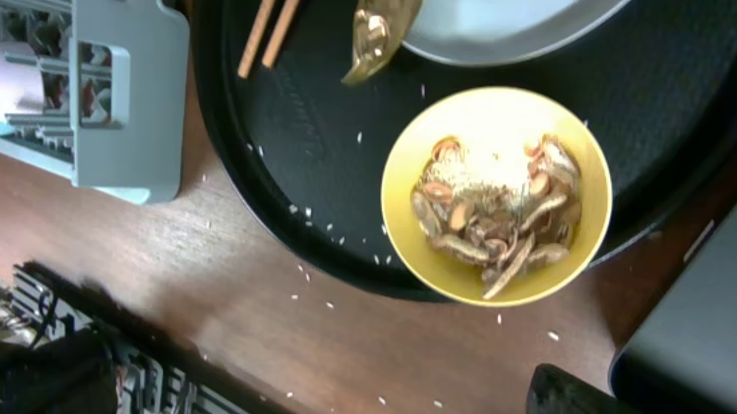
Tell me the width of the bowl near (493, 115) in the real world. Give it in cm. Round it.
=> 12
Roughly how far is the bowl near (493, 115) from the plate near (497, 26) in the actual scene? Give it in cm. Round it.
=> 5
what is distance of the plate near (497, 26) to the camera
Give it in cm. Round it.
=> 26
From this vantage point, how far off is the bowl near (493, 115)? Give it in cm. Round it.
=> 25
